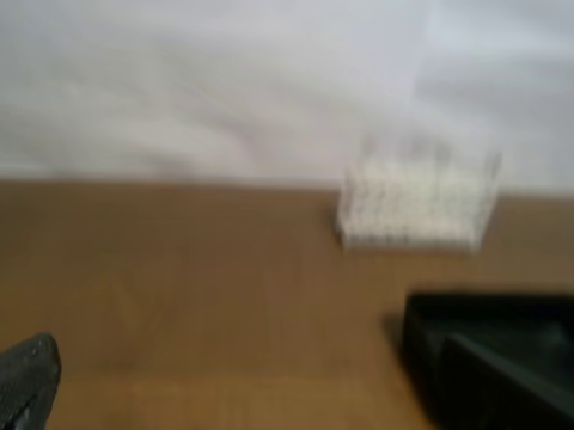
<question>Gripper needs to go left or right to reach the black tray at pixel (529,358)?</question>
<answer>right</answer>
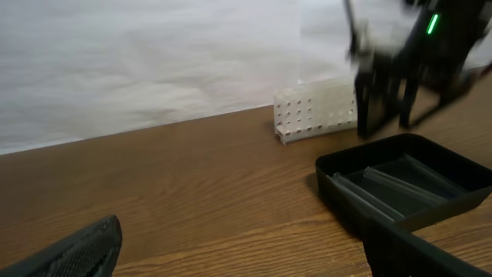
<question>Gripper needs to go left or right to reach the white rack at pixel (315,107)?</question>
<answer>right</answer>
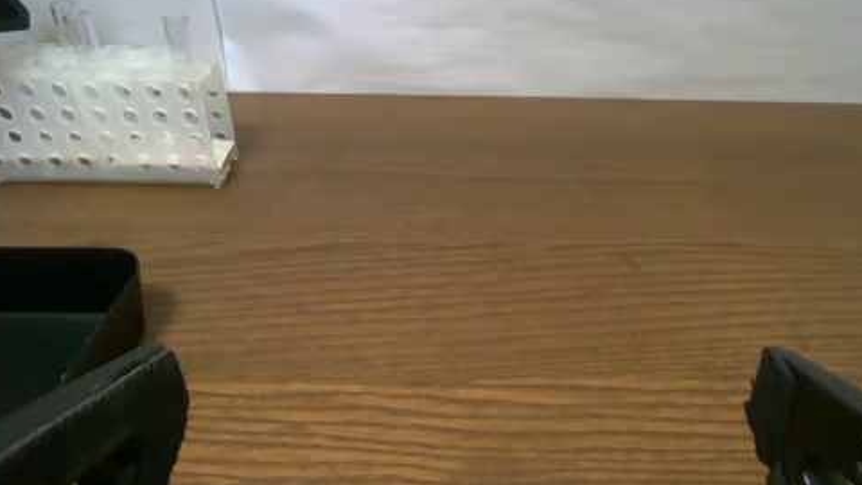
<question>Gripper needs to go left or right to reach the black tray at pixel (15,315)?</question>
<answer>left</answer>
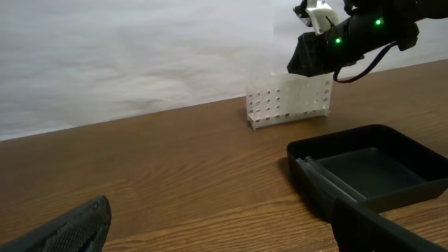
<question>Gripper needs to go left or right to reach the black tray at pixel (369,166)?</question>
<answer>right</answer>
